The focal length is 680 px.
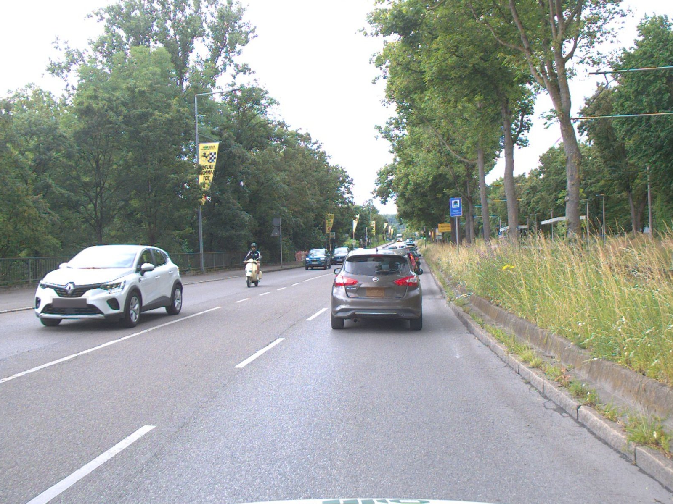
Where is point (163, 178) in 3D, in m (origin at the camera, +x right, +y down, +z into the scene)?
(-9.51, -3.84, 37.31)

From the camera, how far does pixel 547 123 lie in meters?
14.1

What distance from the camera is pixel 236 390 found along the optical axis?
745cm

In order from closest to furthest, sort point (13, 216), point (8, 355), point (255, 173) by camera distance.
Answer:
point (8, 355) → point (13, 216) → point (255, 173)

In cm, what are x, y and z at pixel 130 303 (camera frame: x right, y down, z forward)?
(-399, 96, 1321)

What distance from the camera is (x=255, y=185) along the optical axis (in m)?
51.2

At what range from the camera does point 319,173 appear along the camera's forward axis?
7841 centimetres

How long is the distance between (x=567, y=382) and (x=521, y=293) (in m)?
3.89

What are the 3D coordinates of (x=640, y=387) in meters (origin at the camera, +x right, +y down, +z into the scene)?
(2.68, 1.14, 5.98)

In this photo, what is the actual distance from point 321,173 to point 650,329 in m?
71.6

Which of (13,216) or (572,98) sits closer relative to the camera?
(572,98)

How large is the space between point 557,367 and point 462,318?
713cm

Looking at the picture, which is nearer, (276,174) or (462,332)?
(462,332)

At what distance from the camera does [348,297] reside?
12418 mm

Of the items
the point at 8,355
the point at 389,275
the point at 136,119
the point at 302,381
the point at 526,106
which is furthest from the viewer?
the point at 136,119

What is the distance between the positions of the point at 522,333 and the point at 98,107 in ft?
99.8

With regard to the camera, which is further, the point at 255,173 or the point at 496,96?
the point at 255,173

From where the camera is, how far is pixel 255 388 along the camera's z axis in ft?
24.6

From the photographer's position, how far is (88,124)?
35.0 metres

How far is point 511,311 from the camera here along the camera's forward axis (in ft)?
37.9

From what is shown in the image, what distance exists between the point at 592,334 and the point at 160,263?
9.72 meters

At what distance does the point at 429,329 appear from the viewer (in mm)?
12929

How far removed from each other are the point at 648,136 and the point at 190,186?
26.1 metres
